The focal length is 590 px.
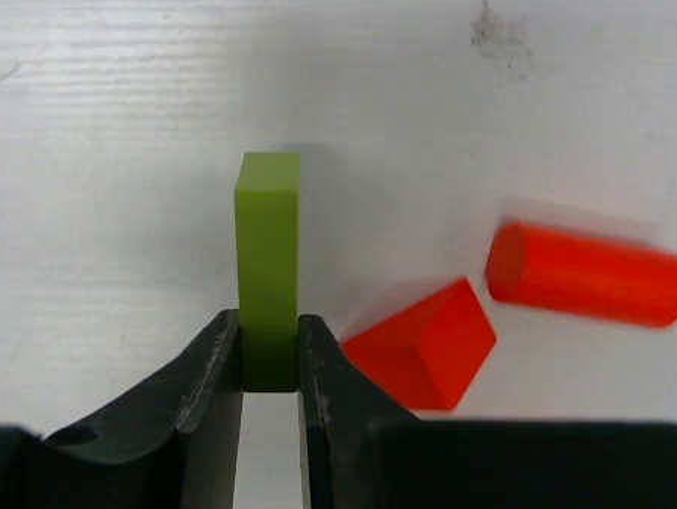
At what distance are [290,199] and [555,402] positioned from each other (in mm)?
139

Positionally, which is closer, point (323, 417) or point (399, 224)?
point (323, 417)

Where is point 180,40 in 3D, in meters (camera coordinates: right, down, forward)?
(-0.045, -0.062, 0.167)

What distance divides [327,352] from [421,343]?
0.215 feet

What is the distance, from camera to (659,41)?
187mm

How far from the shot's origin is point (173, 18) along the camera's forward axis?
0.166 metres

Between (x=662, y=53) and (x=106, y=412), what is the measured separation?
0.621 feet

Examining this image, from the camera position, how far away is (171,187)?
176 mm

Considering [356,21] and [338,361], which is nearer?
[338,361]

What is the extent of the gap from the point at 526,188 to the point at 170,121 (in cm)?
11.2

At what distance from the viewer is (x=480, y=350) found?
18.7 cm

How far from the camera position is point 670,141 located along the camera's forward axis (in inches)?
7.67

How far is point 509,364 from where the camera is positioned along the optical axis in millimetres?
204

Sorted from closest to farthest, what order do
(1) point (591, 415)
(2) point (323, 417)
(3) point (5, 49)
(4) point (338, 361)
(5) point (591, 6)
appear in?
(2) point (323, 417) → (4) point (338, 361) → (3) point (5, 49) → (5) point (591, 6) → (1) point (591, 415)

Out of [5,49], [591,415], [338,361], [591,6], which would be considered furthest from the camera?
[591,415]

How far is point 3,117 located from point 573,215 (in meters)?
0.177

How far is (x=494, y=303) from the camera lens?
0.651 feet

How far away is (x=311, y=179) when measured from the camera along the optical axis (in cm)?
18.1

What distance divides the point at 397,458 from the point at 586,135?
180 millimetres

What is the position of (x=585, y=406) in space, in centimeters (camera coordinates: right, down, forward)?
(8.6, 5.3, 21.2)

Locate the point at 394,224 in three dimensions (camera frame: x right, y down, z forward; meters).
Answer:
(0.017, -0.009, 0.188)

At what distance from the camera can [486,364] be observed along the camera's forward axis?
19.9cm
